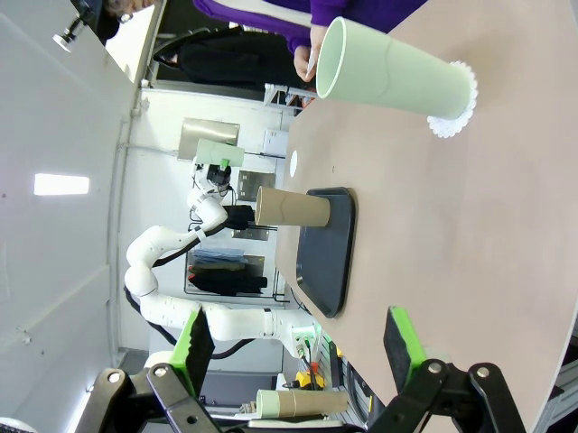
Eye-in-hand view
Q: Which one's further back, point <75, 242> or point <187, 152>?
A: point <187, 152>
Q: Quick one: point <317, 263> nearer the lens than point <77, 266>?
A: yep
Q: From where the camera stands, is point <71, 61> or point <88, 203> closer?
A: point <71, 61>
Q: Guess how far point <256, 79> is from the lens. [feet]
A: 8.0 feet
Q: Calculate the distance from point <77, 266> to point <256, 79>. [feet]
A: 8.5 feet
